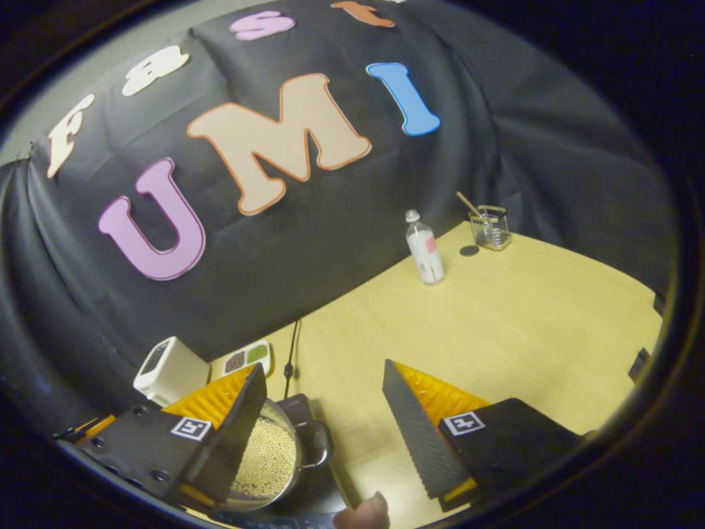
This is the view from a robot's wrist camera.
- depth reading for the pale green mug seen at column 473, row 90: no pale green mug visible
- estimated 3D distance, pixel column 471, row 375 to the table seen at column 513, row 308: 17.2 centimetres
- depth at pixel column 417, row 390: 10.3 centimetres
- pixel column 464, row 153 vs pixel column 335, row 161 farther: pixel column 464, row 153
